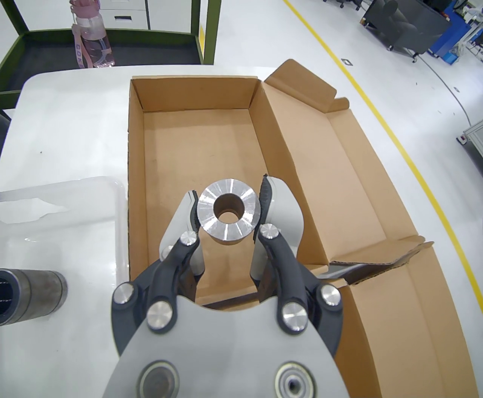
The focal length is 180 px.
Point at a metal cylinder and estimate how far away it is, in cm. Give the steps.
Pixel: (228, 195)
Opposite edges: (207, 232), (250, 187)
Apparent size = √((250 − 207)² + (232 − 187)²) = 62 px
Real size ≈ 3.8 cm
Distance = focal length × real size ÷ apparent size = 180 × 3.8 ÷ 62 = 11.0 cm
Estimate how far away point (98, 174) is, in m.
0.27
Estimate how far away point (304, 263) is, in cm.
24.3
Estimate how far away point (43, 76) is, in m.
0.33
